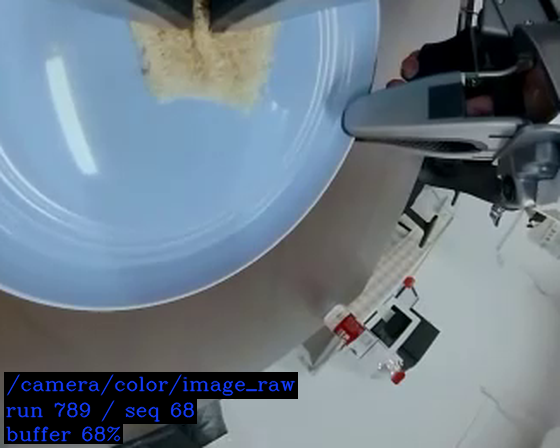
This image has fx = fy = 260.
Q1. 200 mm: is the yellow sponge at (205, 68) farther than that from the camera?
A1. no

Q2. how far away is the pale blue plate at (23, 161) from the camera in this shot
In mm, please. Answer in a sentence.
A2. The pale blue plate at (23, 161) sits 77 mm from the camera.

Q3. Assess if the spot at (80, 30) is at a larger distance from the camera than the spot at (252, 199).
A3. no

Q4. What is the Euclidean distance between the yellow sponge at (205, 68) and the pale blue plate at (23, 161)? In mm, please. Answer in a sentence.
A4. The direct distance between the yellow sponge at (205, 68) and the pale blue plate at (23, 161) works out to 97 mm.

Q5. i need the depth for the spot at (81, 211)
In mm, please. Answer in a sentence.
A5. The distance between the camera and the spot at (81, 211) comes out to 111 mm.

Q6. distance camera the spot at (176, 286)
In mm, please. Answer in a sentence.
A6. Along the camera's viewing axis, the spot at (176, 286) is 166 mm out.

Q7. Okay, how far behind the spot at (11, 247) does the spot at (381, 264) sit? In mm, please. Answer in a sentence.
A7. The camera's distance to the spot at (381, 264) is greater than its distance to the spot at (11, 247) by 1932 mm.

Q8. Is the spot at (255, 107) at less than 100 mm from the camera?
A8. no

